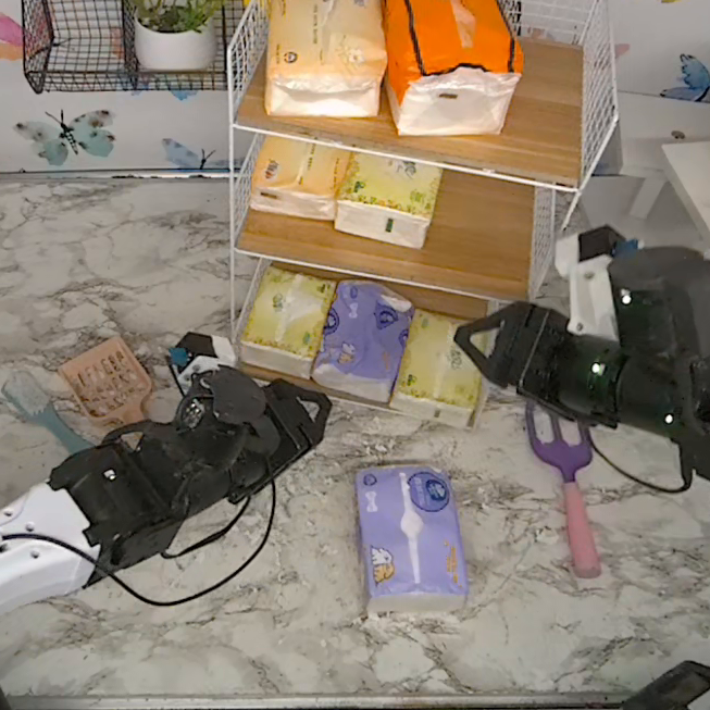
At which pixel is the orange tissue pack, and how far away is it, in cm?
(451, 59), 65.6 cm
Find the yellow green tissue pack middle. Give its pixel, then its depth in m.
(377, 198), 0.800 m
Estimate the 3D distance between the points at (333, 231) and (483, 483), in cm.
34.9
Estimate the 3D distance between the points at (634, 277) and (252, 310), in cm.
54.7
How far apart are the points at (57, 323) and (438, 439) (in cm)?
50.4
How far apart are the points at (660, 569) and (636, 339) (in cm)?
48.6
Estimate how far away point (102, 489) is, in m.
0.57
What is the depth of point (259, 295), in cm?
101.9
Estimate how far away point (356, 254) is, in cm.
82.8
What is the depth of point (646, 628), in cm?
83.5
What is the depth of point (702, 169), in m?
0.93
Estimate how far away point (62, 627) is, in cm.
83.5
